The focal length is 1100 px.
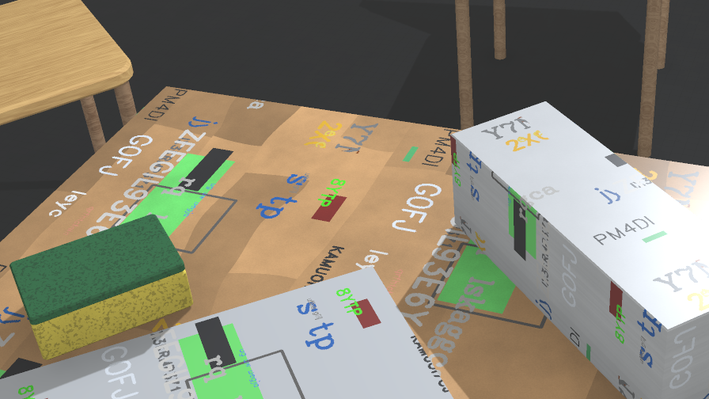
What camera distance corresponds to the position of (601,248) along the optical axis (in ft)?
1.921

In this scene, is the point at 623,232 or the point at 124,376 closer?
the point at 623,232

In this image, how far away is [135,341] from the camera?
2.189 feet

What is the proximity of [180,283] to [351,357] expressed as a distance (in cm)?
11.8

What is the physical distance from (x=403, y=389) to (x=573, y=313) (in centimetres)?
10.4

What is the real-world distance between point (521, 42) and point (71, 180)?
2.092 meters

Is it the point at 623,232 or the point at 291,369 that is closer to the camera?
the point at 623,232

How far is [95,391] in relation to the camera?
63.6 centimetres

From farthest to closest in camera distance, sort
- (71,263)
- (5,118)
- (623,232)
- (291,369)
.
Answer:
1. (5,118)
2. (71,263)
3. (291,369)
4. (623,232)

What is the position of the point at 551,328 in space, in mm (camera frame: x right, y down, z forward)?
(115, 75, 642)

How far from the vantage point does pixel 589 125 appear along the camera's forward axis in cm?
243.8

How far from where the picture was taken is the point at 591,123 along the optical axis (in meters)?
2.445

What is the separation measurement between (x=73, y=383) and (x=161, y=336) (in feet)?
0.192

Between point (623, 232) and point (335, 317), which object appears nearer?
point (623, 232)

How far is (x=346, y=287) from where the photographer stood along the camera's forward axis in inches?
27.13

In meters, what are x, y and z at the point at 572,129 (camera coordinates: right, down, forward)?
(0.135, -0.043, 0.681)

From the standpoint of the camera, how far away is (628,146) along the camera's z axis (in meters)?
2.356

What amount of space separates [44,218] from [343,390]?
11.29 inches

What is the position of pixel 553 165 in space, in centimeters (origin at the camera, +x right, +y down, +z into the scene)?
(11.8, -2.0, 65.2)

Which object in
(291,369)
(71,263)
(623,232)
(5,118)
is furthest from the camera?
(5,118)

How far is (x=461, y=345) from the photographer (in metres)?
0.638

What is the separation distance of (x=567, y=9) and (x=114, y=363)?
7.958ft

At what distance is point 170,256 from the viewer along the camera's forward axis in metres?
0.675
